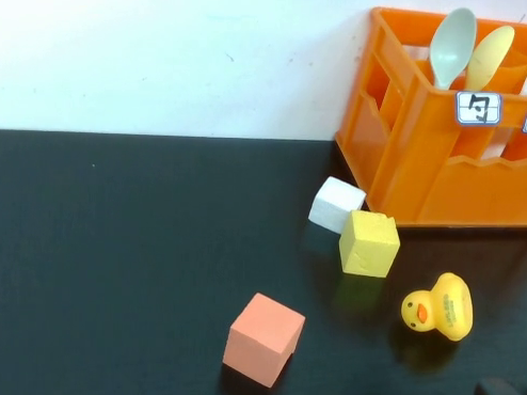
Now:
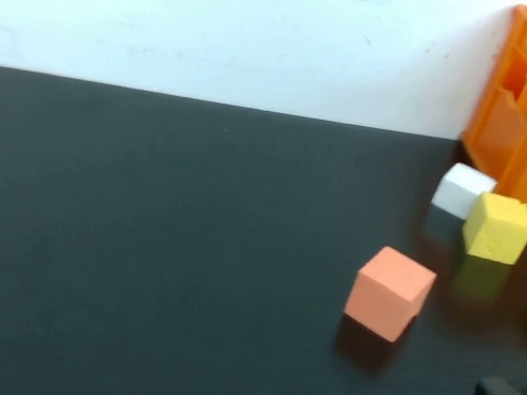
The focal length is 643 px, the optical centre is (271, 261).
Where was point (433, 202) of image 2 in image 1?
[310, 218]
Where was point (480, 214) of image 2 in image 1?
[350, 234]
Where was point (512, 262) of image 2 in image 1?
[384, 275]
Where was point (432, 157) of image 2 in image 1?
[308, 163]
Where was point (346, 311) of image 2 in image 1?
[224, 361]
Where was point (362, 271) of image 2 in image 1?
[233, 327]
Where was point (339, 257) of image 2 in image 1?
[217, 299]
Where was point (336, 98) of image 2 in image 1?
[206, 114]
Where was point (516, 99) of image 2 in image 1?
[379, 107]
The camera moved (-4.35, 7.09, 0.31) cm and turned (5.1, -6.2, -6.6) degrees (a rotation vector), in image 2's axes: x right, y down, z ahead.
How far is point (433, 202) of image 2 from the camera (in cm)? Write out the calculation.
Same point in image 1: (310, 218)
Lens distortion: small
With the camera's turn undone = (310, 218) rotated by (-5.1, 6.2, 6.6) degrees = (382, 284)
Parallax in y = 284 - 202 = 82 px
Pixels from centre = 284 - 261 = 23 px
Depth = (focal length * move down - pixels from centre * move ahead) / parallax = (643 * 7.09 - 23 * 0.31) / 82 = (4558.87 - 7.13) / 82 = 4551.74 / 82 = 55.5 cm
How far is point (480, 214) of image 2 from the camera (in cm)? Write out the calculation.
Same point in image 1: (350, 234)
Lens distortion: small
With the camera's turn undone = (350, 234) rotated by (-5.1, 6.2, 6.6) degrees = (421, 305)
Parallax in y = 305 - 214 = 91 px
Pixels from centre = 305 - 261 = 44 px
Depth = (focal length * move down - pixels from centre * move ahead) / parallax = (643 * 7.09 - 44 * 0.31) / 91 = (4558.87 - 13.64) / 91 = 4545.23 / 91 = 49.9 cm
